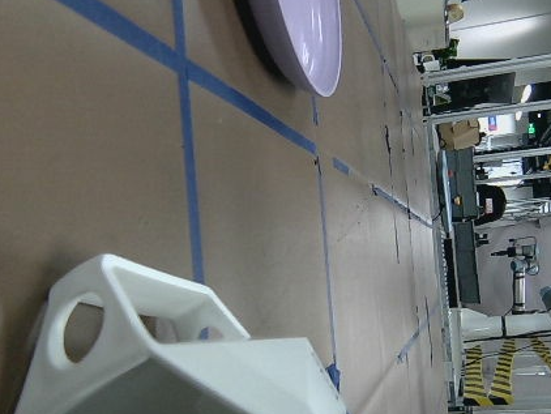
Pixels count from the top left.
Can you tell how far point (145, 46) is from the camera? A rough figure will do.
=> 25 cm
From where the camera stands, is point (344, 321) or point (107, 340) closer?
=> Point (107, 340)
Determine whether point (402, 51) is located at a distance greater than 96 cm from the camera.
=> Yes
Tell me if point (180, 359) is nearer to the camera than 10 cm.
=> No
